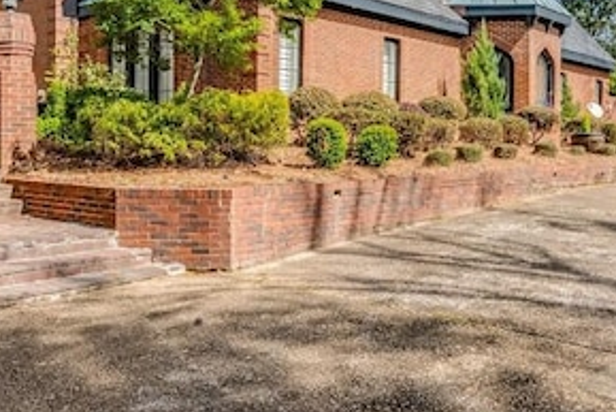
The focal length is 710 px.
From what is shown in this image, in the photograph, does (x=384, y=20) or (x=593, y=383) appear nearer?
(x=593, y=383)

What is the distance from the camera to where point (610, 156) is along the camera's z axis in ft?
51.9

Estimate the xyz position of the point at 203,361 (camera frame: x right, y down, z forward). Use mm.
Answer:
(-607, 936, 4588)

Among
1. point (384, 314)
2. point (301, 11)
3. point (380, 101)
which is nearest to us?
point (384, 314)

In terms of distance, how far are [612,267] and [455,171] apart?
4380mm

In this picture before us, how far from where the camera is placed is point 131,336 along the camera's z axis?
5205mm

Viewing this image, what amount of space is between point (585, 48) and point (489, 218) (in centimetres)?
1750

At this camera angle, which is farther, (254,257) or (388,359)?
(254,257)

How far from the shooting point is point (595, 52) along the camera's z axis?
25.3 meters

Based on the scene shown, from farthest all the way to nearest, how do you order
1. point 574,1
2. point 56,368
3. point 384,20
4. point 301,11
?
point 574,1, point 384,20, point 301,11, point 56,368

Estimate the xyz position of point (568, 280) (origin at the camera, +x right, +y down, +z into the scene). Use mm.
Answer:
(2392, 692, 6338)

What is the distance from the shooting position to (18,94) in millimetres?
9680

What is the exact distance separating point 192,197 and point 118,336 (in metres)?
2.48

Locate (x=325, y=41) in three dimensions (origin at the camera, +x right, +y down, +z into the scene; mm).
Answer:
(391, -3522, 15186)

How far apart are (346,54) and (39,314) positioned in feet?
36.1

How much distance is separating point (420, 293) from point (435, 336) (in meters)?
1.27

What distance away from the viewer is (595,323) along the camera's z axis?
5.02 m

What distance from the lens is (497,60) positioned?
18.0 m

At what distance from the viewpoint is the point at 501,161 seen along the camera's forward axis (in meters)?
13.0

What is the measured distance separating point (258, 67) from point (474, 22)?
8.32 m

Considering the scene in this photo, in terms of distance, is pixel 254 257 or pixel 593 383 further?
pixel 254 257

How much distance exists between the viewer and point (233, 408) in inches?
151

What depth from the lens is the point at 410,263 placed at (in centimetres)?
744
